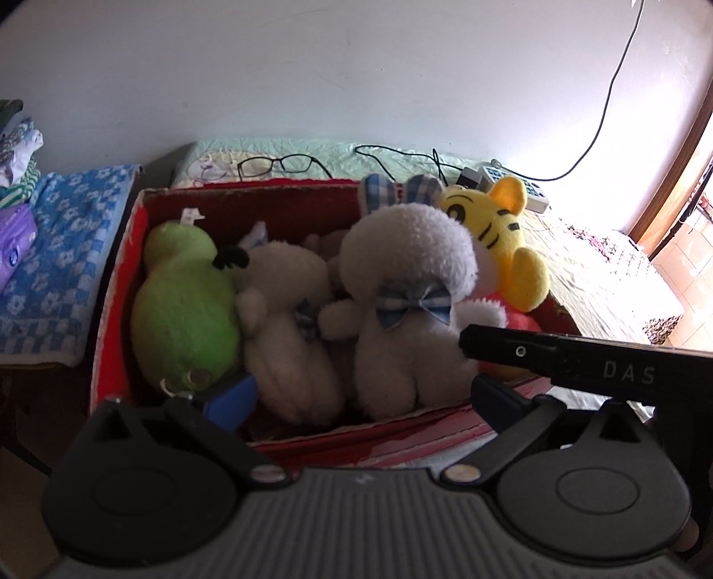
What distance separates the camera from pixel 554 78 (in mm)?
595

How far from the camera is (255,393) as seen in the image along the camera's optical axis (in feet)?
0.44

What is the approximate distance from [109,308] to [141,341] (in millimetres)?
26

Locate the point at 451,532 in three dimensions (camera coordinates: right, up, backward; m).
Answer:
(0.014, -0.039, -0.043)

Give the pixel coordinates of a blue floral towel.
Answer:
(58,249)

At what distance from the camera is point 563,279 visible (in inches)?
19.19

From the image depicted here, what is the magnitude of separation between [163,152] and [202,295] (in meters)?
0.58

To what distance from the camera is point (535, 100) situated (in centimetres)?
64.2

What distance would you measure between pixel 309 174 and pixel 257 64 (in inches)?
9.88

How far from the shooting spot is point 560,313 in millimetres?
214

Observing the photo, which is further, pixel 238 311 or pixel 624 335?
pixel 624 335

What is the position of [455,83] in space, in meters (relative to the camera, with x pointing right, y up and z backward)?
(0.188, 0.454, -0.588)

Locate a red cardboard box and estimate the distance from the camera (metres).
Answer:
[121, 276], 0.151 metres

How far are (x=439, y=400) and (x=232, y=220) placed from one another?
0.19 meters

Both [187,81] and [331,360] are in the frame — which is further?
[187,81]

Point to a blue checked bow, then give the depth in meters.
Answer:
[410, 293], 0.168 meters

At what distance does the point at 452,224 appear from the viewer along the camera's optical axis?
6.82 inches

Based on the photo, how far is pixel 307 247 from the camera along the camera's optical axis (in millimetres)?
254

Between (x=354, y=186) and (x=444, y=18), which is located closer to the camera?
(x=354, y=186)

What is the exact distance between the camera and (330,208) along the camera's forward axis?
0.865ft
